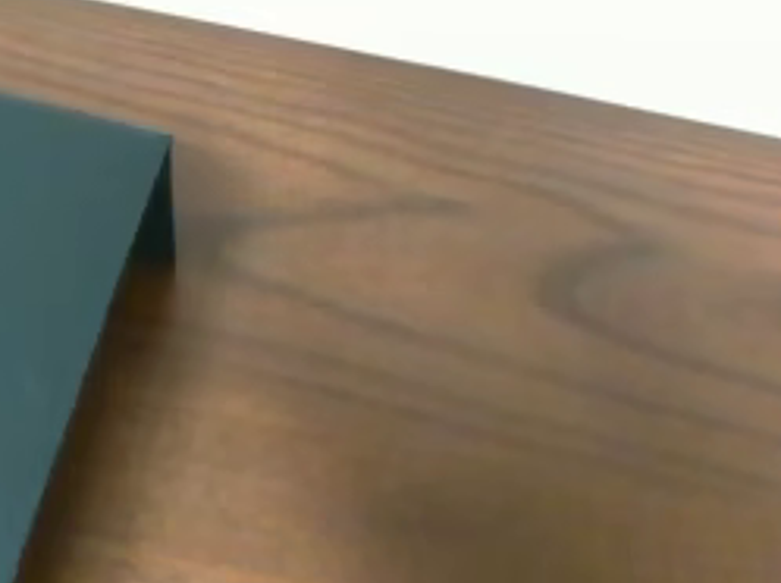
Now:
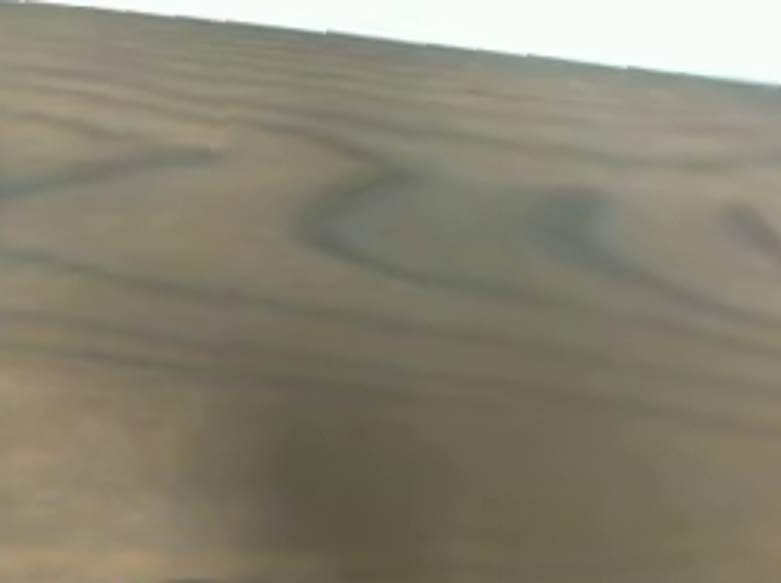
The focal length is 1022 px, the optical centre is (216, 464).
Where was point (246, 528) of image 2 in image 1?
[461, 581]
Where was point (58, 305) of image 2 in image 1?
[296, 338]
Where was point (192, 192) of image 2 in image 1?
[436, 242]
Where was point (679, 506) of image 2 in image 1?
out of view
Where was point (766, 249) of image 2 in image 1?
out of view
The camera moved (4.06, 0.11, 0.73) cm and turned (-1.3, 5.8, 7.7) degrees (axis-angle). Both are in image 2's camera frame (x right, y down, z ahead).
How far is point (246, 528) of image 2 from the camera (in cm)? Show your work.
Match in image 1: (461, 581)
Lens distortion: small
With the camera's turn undone = (461, 581) rotated by (1.3, -5.8, -7.7) degrees = (365, 529)
Parallax in x = 365 − 246 = 119 px
Pixels from centre = 365 − 216 = 149 px
Depth = (focal length × move right − pixels from centre × move ahead) / parallax = (1022 × 4.06 − 149 × 0.73) / 119 = (4149.32 − 108.77) / 119 = 4040.55 / 119 = 34.0 cm
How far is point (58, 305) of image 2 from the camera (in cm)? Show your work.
Match in image 1: (296, 338)
Lens distortion: small
With the camera's turn undone = (296, 338) rotated by (1.3, -5.8, -7.7) degrees = (174, 312)
Parallax in x = 174 − 58 = 116 px
Pixels from centre = 174 − 216 = -42 px
Depth = (focal length × move right − pixels from centre × move ahead) / parallax = (1022 × 4.06 − (-42) × 0.73) / 116 = (4149.32 − (-30.66)) / 116 = 4179.98 / 116 = 36.0 cm
